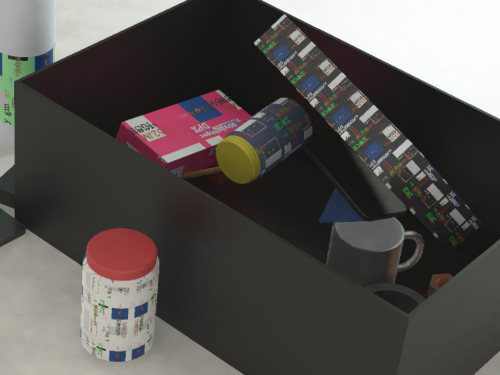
* **the jar near (119, 294) longest dimension (meters):** 0.16
* **width (the jar near (119, 294)) (meters):** 0.09
* **the box near (183, 132) distance from lens (meters):** 1.84
